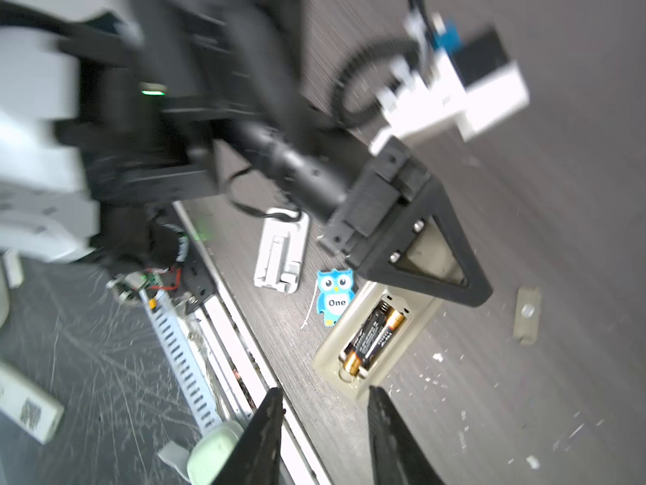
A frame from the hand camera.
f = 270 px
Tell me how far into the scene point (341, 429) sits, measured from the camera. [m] around 0.344 m
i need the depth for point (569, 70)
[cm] around 35.1 cm
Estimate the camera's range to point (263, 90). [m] around 0.124 m
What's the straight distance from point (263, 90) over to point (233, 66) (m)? around 0.014 m
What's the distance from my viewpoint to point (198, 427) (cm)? around 38.2 cm
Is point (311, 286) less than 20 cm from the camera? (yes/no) no
